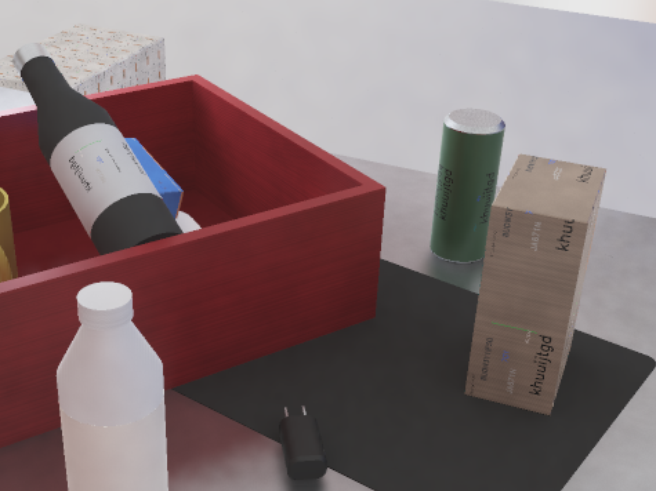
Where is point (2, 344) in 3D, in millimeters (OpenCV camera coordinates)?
(-212, 64, 659)

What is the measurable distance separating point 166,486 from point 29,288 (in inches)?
6.10

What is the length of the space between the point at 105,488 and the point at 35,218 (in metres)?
0.44

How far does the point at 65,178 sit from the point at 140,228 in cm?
8.4

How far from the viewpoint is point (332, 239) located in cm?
79.6

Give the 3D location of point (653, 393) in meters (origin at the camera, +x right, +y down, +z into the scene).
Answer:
(0.247, 0.113, 0.790)

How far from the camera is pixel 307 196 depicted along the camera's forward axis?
882 millimetres

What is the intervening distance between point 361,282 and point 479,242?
0.16 meters

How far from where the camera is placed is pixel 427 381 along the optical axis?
2.582 ft

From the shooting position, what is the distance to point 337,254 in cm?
80.6

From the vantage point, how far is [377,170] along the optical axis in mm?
1129

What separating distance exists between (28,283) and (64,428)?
11.5 centimetres

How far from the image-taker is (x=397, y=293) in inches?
35.45

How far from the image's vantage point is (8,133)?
912 mm

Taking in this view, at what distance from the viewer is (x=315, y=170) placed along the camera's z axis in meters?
0.86

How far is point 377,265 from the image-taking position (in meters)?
0.84

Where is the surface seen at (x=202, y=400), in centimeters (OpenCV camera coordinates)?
(-9.2, 11.4, 75.1)
